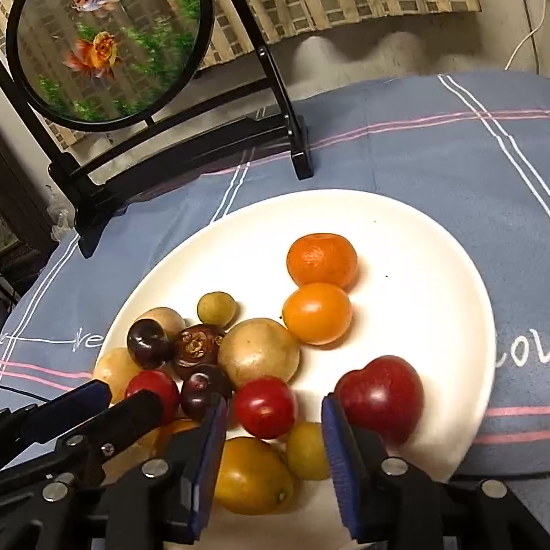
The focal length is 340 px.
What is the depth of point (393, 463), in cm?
7.5
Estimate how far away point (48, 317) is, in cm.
37.5
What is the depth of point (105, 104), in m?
0.341
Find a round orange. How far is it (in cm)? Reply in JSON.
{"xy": [317, 257], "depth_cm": 19.8}
